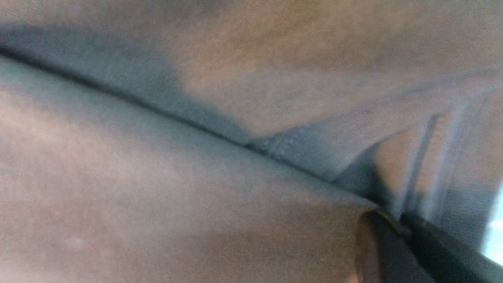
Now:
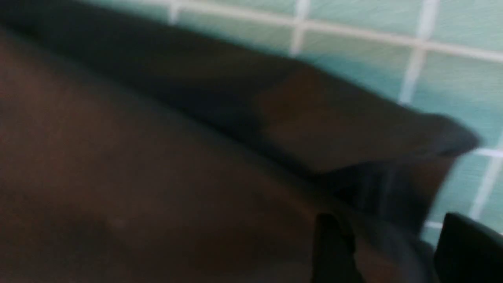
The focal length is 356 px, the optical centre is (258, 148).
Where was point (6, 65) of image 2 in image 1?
out of view
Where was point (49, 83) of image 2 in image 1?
out of view
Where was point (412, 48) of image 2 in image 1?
out of view
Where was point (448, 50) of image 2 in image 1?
out of view
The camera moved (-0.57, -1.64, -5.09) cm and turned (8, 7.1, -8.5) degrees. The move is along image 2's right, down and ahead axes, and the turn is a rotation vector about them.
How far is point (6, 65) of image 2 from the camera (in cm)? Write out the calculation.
In image 1: out of view, so can't triangulate
Depth by eye ≈ 13.6 cm
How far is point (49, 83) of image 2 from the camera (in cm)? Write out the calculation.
In image 1: out of view, so can't triangulate
Depth by eye ≈ 13.8 cm
